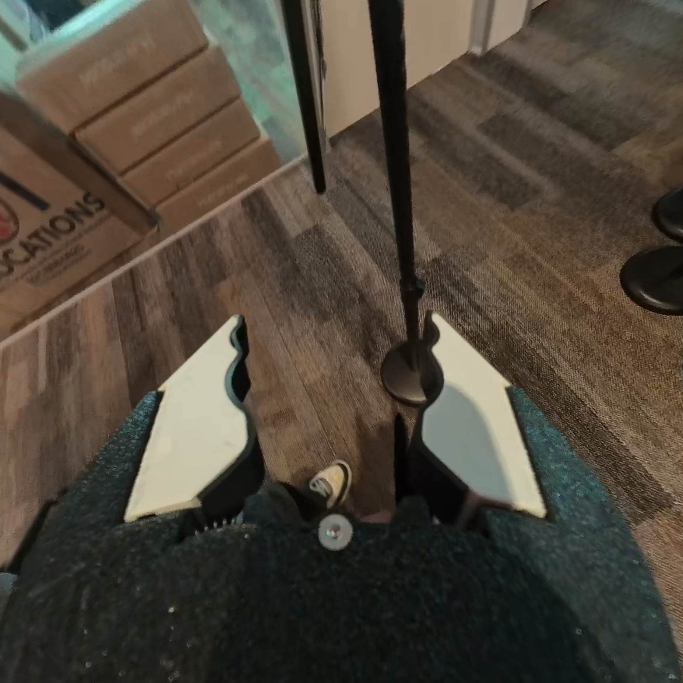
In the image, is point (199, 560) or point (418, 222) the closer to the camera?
point (199, 560)

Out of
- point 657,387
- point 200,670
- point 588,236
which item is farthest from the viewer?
point 588,236

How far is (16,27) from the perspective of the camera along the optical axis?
199.7 cm

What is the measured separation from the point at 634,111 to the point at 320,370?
65.41 inches

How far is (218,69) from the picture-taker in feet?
4.073

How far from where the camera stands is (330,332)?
1205mm

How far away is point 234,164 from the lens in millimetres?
1521

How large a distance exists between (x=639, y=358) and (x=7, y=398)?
2738 millimetres

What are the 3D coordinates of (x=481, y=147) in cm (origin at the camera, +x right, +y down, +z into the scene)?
(63.8, -88.1, 135.9)

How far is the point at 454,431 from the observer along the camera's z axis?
0.075 metres

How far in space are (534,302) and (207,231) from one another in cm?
159.9

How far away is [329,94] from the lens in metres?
1.467

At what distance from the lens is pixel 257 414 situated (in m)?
1.151

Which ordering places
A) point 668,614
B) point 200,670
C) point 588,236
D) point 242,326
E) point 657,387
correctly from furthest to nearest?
point 588,236, point 657,387, point 668,614, point 242,326, point 200,670

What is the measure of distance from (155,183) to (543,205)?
173.0cm

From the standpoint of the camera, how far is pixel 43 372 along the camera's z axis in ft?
5.066

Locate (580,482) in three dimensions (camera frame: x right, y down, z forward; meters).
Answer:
(0.051, 0.030, 0.064)

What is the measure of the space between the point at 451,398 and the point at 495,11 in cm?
224.1

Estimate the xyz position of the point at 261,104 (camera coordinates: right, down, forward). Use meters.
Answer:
(-0.529, -1.559, 1.957)

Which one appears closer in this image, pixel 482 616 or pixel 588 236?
pixel 482 616

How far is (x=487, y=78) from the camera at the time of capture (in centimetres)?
151.3
